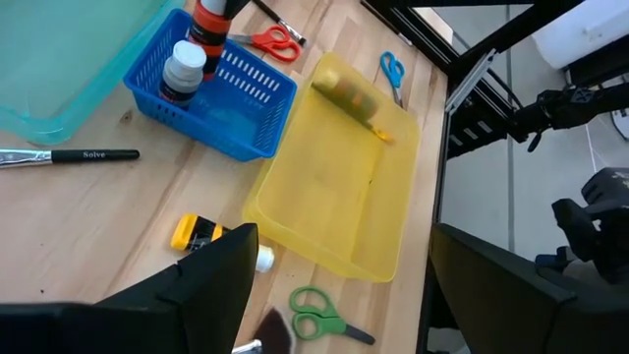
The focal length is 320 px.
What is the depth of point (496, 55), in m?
0.658
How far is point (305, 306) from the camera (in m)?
0.364
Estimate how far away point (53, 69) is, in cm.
30.0
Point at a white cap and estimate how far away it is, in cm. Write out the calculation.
Pixel: (189, 53)
Edges: (180, 78), (193, 44)
Apparent size = sqrt((193 - 180)**2 + (78 - 44)**2) = 36 px
True size ~ 3.1 cm
Distance from the camera = focal length * true size / apparent size = 320 * 3.1 / 36 = 27.6 cm
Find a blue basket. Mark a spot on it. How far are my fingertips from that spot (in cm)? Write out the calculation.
Where the fingertips would meet: at (346, 236), depth ~ 11.0 cm
Blue basket: at (234, 117), depth ~ 38.9 cm
Forward = object depth - fingertip depth = 38.9 - 11.0 = 27.9 cm
Right of the fingertips ~ -11.1 cm
Down from the fingertips ~ -9.6 cm
Distance = sqrt(forward**2 + right**2 + down**2) = sqrt(27.9**2 + (-11.1)**2 + (-9.6)**2) = 31.5 cm
